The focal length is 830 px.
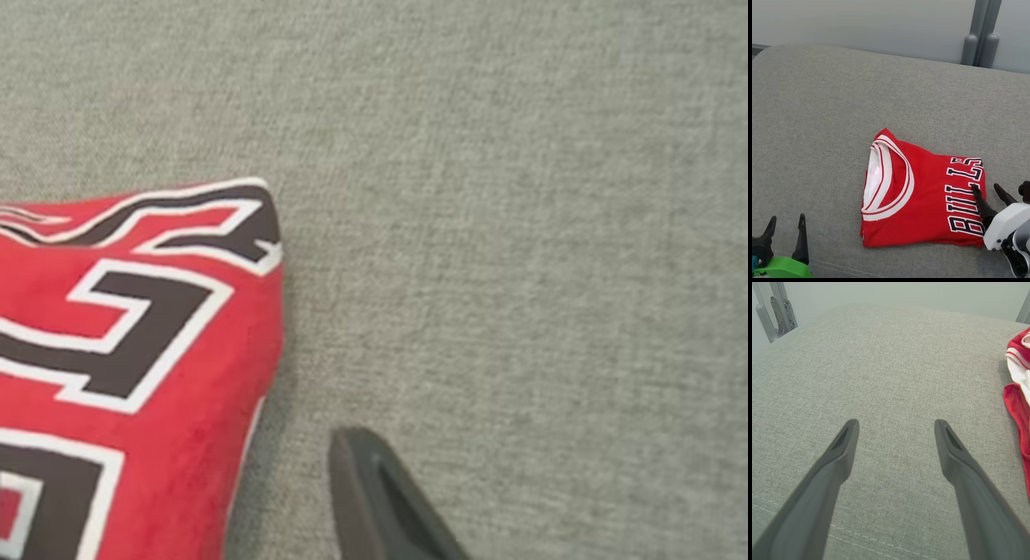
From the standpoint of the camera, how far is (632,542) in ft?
0.39

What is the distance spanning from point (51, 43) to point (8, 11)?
0.03 metres

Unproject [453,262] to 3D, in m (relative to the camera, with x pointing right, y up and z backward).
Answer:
(0.013, 0.003, -0.151)

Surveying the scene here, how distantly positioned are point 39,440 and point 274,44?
0.12 m

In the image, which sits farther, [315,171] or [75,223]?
[315,171]

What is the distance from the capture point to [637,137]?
16.4 centimetres

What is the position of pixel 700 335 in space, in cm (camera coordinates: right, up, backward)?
(4.5, -0.9, -13.6)

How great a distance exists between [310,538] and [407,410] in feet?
0.08

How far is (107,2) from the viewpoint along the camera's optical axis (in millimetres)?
234

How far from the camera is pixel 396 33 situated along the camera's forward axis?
19.7 cm

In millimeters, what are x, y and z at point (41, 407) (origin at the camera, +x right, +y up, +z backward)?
(-45, -17, -109)

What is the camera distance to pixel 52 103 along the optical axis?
0.674ft

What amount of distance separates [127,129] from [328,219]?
0.06 m

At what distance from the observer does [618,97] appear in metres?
0.17

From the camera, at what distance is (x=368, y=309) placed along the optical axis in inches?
5.80

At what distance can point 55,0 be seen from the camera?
24.3cm

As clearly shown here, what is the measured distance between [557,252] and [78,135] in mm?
112

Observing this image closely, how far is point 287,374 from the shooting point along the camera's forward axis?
0.460ft

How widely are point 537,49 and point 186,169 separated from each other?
72 mm
